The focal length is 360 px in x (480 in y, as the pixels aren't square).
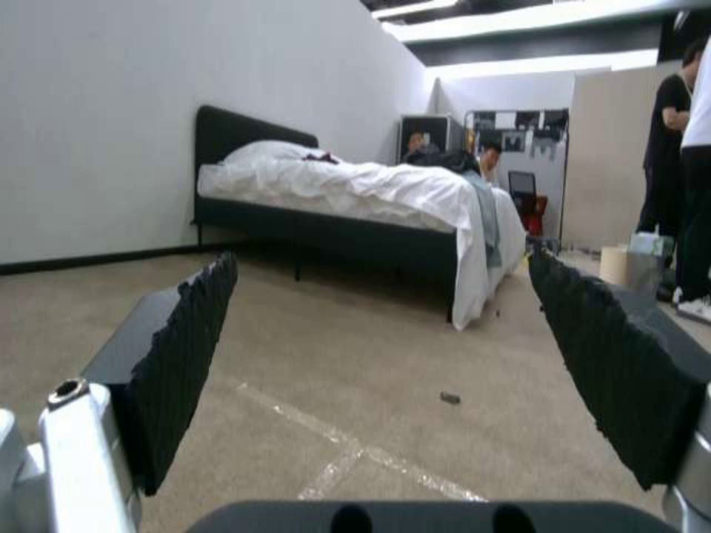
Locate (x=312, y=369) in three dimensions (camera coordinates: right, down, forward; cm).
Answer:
(-15.0, 26.5, 124.0)

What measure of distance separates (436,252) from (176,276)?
59.17 inches

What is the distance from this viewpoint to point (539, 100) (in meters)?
5.626

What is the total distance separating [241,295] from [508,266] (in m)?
1.971

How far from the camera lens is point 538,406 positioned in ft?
3.776

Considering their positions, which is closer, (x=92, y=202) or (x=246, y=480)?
(x=246, y=480)

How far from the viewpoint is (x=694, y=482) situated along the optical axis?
0.074m

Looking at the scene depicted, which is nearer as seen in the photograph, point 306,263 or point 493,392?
point 493,392

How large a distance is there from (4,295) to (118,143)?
94.2 cm

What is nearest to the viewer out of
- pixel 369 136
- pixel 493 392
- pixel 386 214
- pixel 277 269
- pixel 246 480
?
pixel 246 480

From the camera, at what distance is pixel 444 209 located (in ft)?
5.868

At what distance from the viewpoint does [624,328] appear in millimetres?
86

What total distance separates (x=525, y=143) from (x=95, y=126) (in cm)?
522.9

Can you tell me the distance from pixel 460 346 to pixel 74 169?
7.355 feet

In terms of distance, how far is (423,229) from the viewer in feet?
6.125

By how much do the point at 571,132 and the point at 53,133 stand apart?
18.888ft

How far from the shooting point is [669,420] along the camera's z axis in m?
0.076

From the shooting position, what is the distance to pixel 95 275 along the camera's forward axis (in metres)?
2.017

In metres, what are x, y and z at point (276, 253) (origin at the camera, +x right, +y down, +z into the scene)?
(-0.664, -0.085, 3.025)

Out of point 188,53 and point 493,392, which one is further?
point 188,53

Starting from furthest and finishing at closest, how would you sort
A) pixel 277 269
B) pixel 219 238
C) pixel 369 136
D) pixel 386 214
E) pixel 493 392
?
pixel 369 136 > pixel 219 238 > pixel 277 269 > pixel 386 214 > pixel 493 392

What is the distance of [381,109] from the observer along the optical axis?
533.0 cm

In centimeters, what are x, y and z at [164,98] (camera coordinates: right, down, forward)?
(-133.0, -87.6, 248.9)
